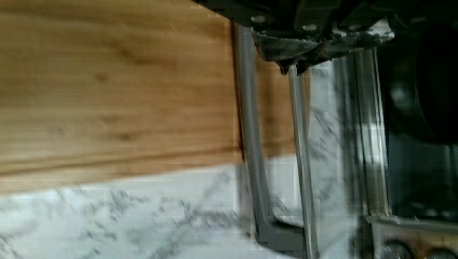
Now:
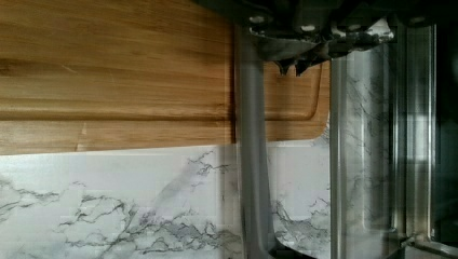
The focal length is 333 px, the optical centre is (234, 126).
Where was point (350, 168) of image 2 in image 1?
[325, 172]
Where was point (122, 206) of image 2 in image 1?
[182, 203]
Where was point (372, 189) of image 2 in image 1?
[345, 185]
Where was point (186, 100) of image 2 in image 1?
[213, 140]
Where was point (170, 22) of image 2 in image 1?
[201, 97]
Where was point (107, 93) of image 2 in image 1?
[173, 141]
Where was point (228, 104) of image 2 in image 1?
[238, 139]
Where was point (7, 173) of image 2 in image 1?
[125, 188]
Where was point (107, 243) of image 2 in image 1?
[176, 224]
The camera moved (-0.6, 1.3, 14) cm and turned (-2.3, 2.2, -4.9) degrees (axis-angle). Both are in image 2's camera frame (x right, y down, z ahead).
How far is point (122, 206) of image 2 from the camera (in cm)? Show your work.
Match in image 1: (182, 203)
Lens distortion: small
With the camera's turn undone = (182, 203) rotated by (2.3, -2.2, 4.9) degrees = (163, 184)
Shift in x = 163 − 122 = 41 px
Pixels from centre = 163 − 234 = -71 px
Depth = (focal length × move right − pixels from centre × move ahead) / shift = (333 × (-0.6) − (-71) × 14) / 41 = (-199.8 − (-994)) / 41 = 794.2 / 41 = 19.4 cm
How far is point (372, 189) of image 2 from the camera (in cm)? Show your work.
Match in image 1: (345, 185)
Lens distortion: small
With the camera's turn undone = (345, 185) rotated by (2.3, -2.2, 4.9) degrees = (326, 179)
Shift in x = 326 − 372 = -46 px
Pixels from centre = 326 − 234 = 92 px
Depth = (focal length × move right − pixels from centre × move ahead) / shift = (333 × (-0.6) − 92 × 14) / (-46) = (-199.8 − 1288) / (-46) = -1487.8 / (-46) = 32.3 cm
